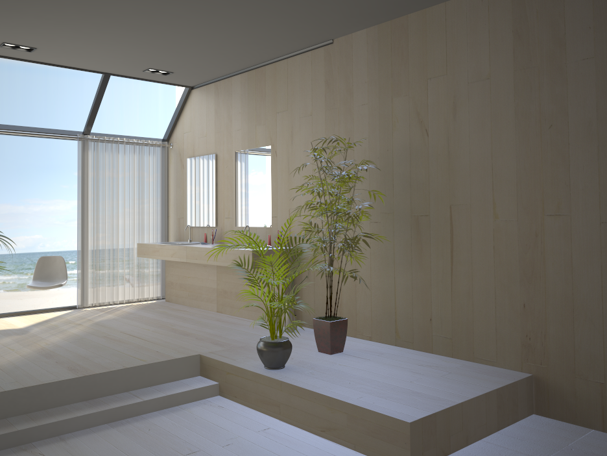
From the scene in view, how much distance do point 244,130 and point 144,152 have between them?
1690 mm

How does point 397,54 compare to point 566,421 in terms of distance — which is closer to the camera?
point 566,421

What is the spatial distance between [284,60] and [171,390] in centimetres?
343

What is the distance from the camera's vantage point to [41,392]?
382cm

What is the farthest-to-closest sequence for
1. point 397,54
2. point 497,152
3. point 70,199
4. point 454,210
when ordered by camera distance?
point 70,199 → point 397,54 → point 454,210 → point 497,152

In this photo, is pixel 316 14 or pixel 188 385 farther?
pixel 316 14

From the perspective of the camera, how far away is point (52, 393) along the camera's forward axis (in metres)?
3.86

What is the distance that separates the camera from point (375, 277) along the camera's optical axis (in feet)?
16.5

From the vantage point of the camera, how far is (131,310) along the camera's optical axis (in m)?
6.85

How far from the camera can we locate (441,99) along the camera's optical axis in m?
4.48

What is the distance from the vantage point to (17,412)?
372 centimetres

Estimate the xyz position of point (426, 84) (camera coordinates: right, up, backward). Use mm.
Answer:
(987, 1149, -4576)

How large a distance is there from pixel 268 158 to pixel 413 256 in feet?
6.93

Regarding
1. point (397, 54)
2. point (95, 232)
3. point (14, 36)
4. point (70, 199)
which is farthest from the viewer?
point (70, 199)

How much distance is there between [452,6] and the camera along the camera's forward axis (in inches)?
172

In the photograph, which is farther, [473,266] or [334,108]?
[334,108]

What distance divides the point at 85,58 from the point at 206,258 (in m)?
2.44

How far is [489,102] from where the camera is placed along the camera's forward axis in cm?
417

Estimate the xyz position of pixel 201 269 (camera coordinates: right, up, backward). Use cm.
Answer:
(-122, -50, -687)

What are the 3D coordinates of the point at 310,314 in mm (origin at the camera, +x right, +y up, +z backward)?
(71, -840, -5652)

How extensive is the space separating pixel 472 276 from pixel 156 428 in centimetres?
246

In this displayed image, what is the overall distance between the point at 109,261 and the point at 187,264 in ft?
3.12

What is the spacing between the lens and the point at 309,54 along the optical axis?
5585mm
